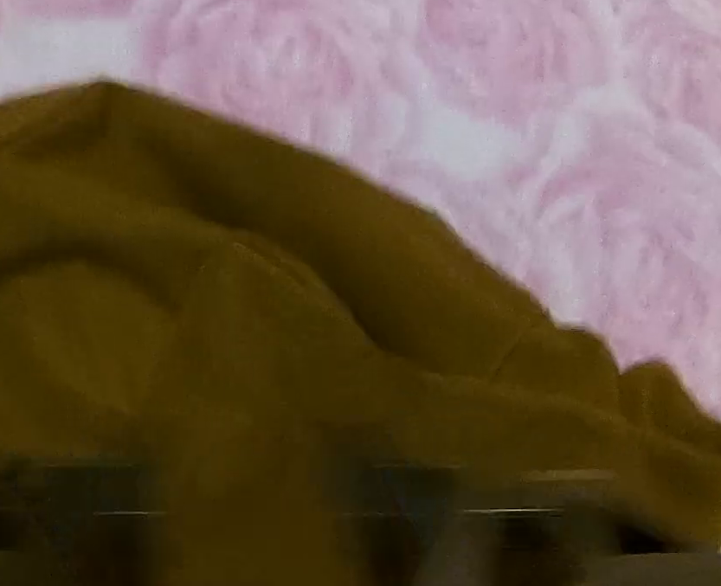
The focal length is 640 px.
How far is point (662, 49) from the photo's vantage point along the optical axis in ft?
0.944

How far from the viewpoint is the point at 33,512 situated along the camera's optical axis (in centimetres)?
7.3

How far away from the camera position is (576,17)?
29.0 cm

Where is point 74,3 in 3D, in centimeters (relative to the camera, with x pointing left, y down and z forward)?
(13.2, -13.9, 26.5)

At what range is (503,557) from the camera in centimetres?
7.2

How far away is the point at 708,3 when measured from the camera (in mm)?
303

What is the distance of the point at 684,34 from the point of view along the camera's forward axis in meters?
0.293

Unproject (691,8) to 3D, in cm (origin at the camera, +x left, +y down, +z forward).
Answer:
(-19.0, -15.2, 30.0)

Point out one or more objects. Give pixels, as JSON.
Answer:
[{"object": "brown cloth", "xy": [165, 357]}]

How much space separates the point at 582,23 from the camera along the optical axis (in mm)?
289

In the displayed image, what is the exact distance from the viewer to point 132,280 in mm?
184
